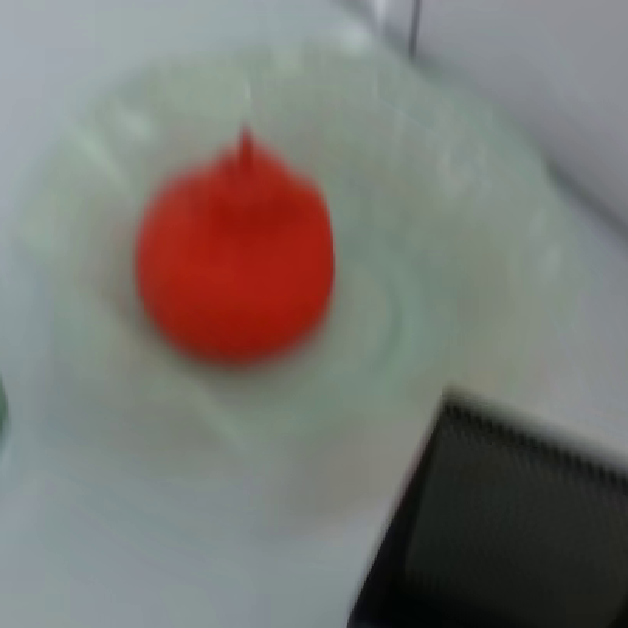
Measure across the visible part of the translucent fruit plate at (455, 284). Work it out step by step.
Real size ≈ 25.7 cm
Opposite edges: (49, 287), (552, 193)
Size in the image = √((552 − 49)² + (287 − 193)²) = 512 px
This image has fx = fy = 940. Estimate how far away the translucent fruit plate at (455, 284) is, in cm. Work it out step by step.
Distance from the camera = focal length × real size ÷ size in the image = 940 × 25.7 ÷ 512 = 47.2 cm
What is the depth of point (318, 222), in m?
0.412
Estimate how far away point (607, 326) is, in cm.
46.5
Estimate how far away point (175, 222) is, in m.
0.400
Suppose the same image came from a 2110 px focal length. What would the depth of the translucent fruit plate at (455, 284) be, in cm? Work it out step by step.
Distance from the camera = focal length × real size ÷ size in the image = 2110 × 25.7 ÷ 512 = 105.9 cm
